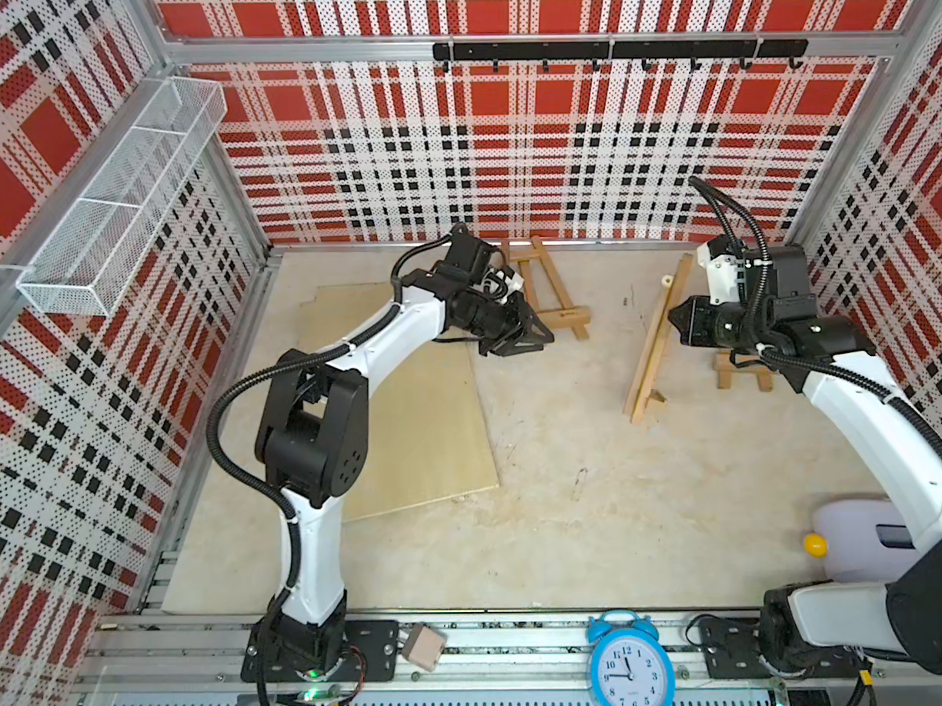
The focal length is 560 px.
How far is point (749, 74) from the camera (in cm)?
97.7
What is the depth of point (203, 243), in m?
1.061
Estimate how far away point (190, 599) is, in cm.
79.8
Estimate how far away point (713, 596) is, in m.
0.802
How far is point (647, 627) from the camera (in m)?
0.756
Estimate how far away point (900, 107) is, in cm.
94.9
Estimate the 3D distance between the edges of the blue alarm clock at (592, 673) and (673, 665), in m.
0.101
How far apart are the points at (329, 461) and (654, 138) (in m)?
0.854
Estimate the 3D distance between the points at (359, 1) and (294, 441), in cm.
68.5
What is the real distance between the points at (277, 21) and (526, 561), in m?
0.917
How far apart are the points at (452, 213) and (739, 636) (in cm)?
90.9
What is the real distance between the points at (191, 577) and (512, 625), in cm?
47.4
